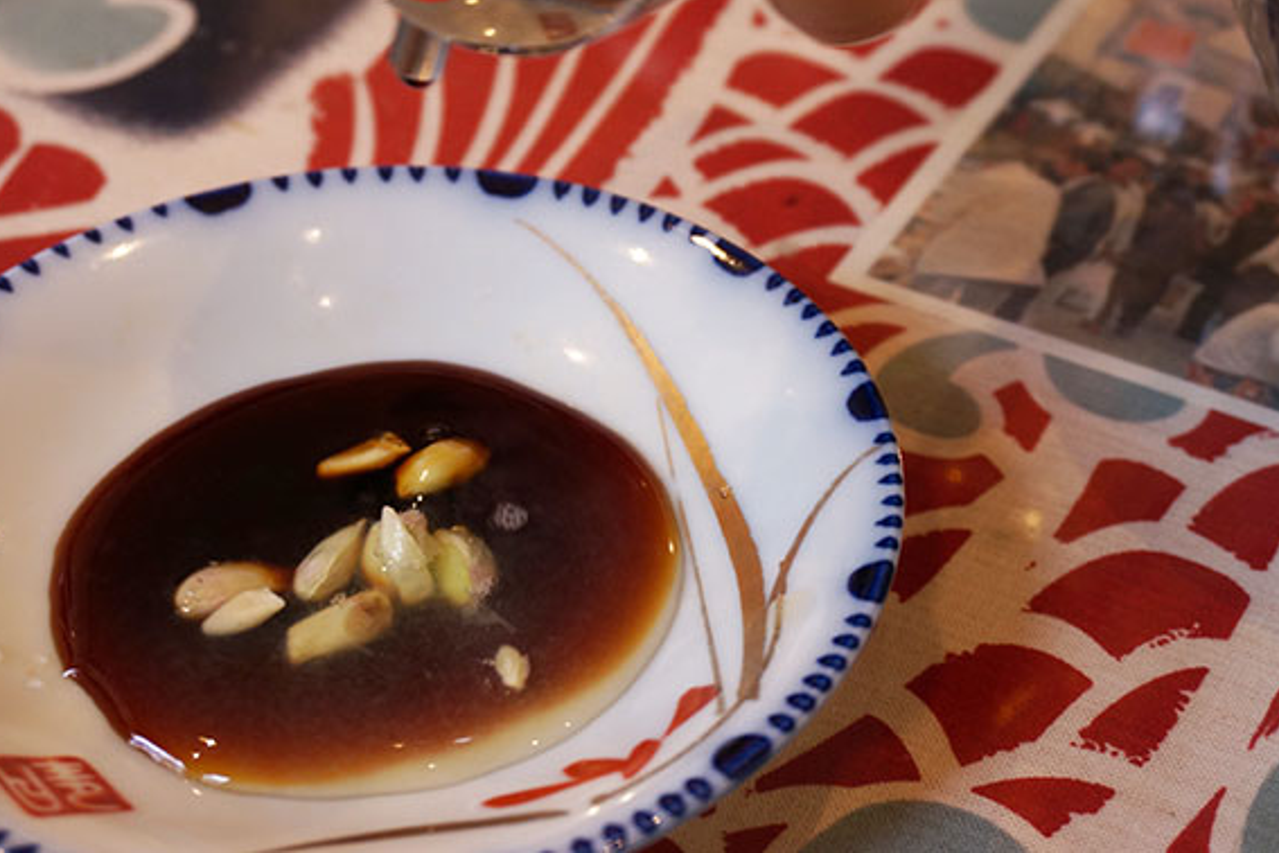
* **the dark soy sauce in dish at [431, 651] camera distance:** 25cm.
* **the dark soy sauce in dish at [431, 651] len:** 6cm.
